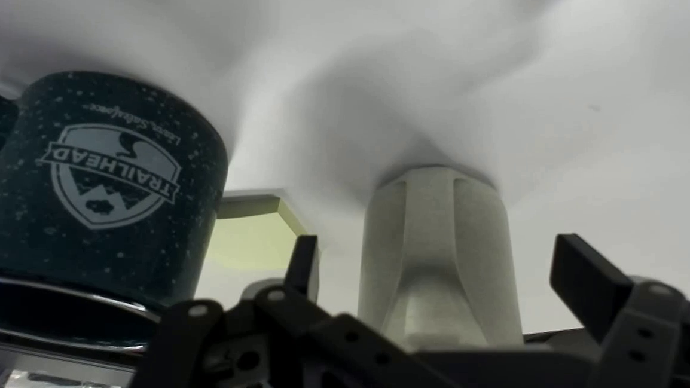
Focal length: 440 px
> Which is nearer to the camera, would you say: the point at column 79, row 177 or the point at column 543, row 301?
point at column 79, row 177
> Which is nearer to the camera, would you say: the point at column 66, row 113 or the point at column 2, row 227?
point at column 2, row 227
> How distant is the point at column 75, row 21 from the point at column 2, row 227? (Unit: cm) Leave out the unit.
7.5
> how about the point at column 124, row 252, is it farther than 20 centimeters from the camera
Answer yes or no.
no
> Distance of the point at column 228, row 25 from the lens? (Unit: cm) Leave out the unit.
15.6
